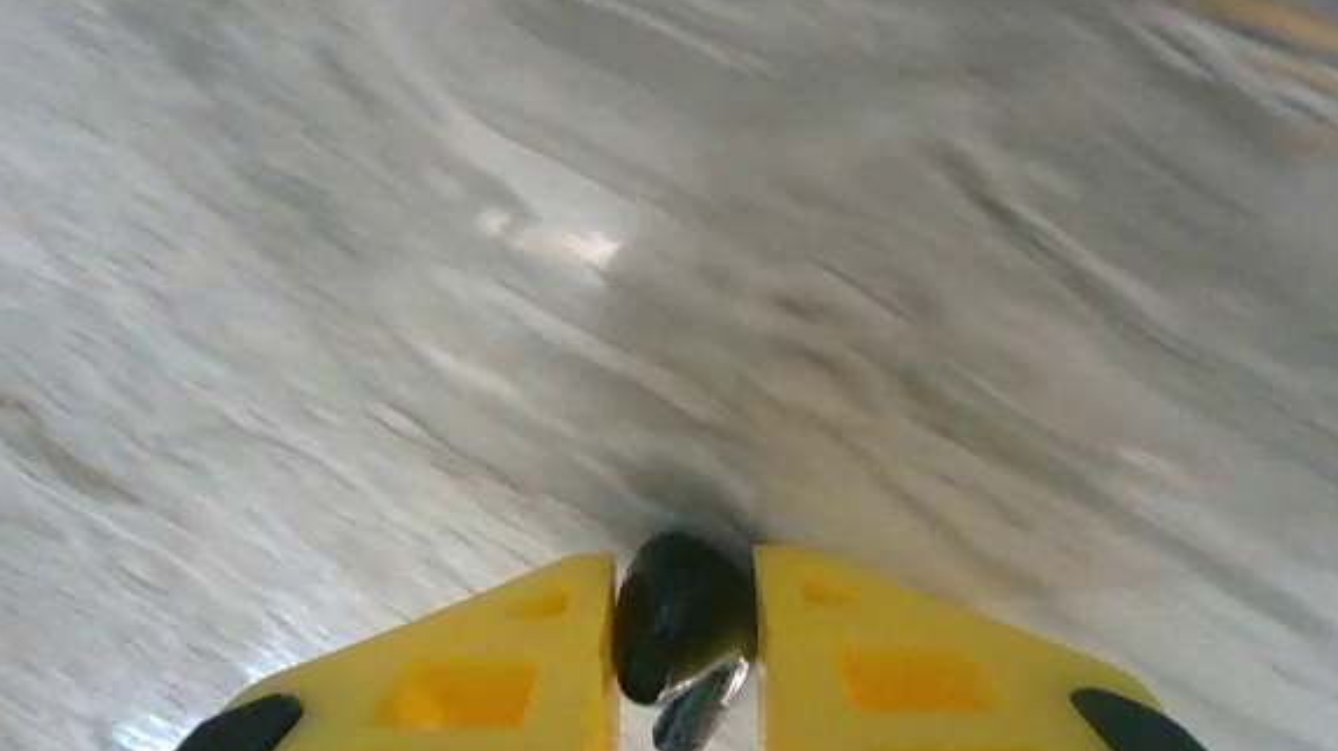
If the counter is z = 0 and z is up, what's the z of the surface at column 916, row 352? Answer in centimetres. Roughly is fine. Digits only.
0
